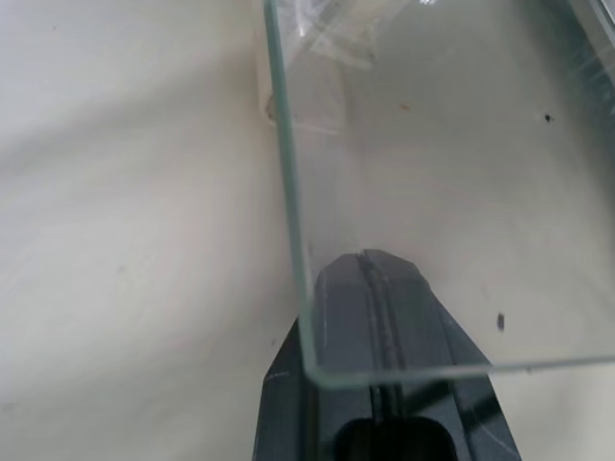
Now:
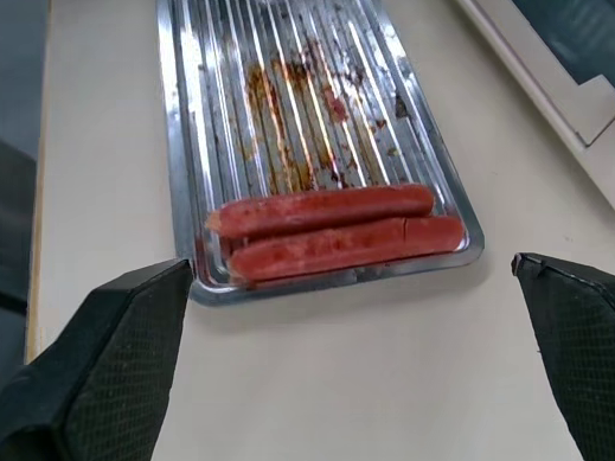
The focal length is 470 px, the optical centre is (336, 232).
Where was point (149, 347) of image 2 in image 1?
on the gripper
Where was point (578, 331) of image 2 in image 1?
on the gripper
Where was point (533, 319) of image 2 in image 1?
on the gripper
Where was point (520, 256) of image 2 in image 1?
on the gripper
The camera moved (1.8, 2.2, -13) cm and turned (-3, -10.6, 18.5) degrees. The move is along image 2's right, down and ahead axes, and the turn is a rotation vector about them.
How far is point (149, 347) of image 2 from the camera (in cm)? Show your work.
Match in image 1: it moves with the camera, so can't triangulate
Depth ≈ 7.7 cm
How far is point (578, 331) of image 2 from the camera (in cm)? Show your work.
Match in image 1: it moves with the camera, so can't triangulate
Depth ≈ 7.8 cm
